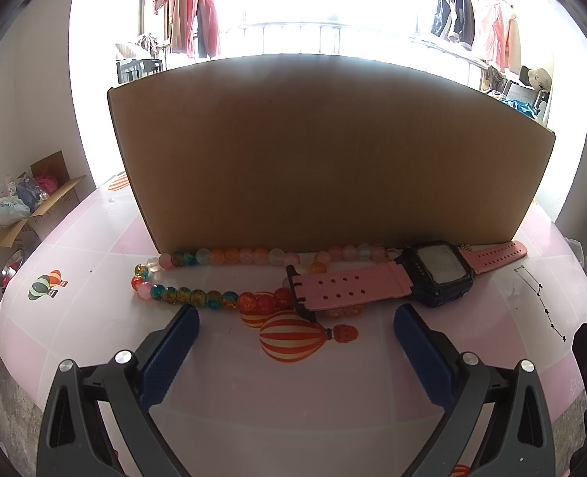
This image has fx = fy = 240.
distance camera the surface at column 226, row 309
In millimeters, please. Leave out the unit.
=> 116
distance camera the surface at column 432, row 85
In millimeters, please. Leave out the unit.
=> 79
distance camera the surface at column 202, row 54
In millimeters, please. Leave out the unit.
=> 1257
distance camera the surface at column 229, row 225
In millimeters, please. Leave out the unit.
=> 133
distance camera the surface at column 420, row 264
In millimeters, please. Leave out the unit.
=> 124
distance camera the surface at column 400, row 267
In millimeters, please. Leave out the unit.
=> 127
Please tell me the depth of the surface at column 365, row 378 as seen from the camera. In millimeters, please. Leave out the unit.
=> 87
